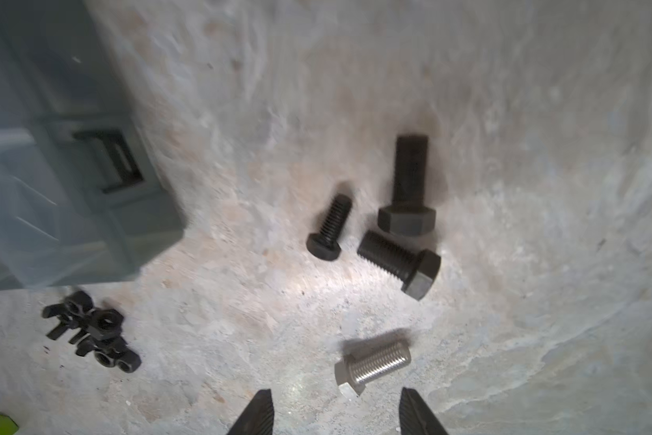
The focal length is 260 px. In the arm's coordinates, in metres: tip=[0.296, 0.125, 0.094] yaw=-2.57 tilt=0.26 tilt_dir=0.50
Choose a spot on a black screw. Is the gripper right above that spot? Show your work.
Black screw: at (323, 247)
Spot straight below the gripper: (365, 282)
Error right in the image ≈ -0.021 m
Error up in the image ≈ 0.029 m
Image right, in the arm's axes = (cos(yaw), sin(yaw)) = (cos(-2.57), sin(-2.57)) = (-0.841, -0.541)
Image up, in the arm's axes = (-sin(yaw), cos(yaw)) = (0.541, -0.841)
Move = error right × image right + error up × image up = -0.021 × (-0.841, -0.541) + 0.029 × (0.541, -0.841) = (0.033, -0.013) m
Target = tip + move = (0.296, 0.125) + (0.033, -0.013) = (0.329, 0.112) m
Distance to move = √(0.033² + (-0.013)²) = 0.035 m
Lined up (within 0.02 m)? 0.035 ≥ 0.02, so no
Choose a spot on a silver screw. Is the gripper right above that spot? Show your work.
Silver screw: at (355, 372)
Spot straight below the gripper: (365, 282)
Error right in the image ≈ -0.002 m
Error up in the image ≈ -0.056 m
Image right, in the arm's axes = (cos(yaw), sin(yaw)) = (cos(-2.57), sin(-2.57)) = (-0.841, -0.541)
Image up, in the arm's axes = (-sin(yaw), cos(yaw)) = (0.541, -0.841)
Move = error right × image right + error up × image up = -0.002 × (-0.841, -0.541) + (-0.056) × (0.541, -0.841) = (-0.029, 0.048) m
Target = tip + move = (0.296, 0.125) + (-0.029, 0.048) = (0.267, 0.173) m
Distance to move = √((-0.029)² + 0.048²) = 0.056 m
Lined up (within 0.02 m)? 0.056 ≥ 0.02, so no
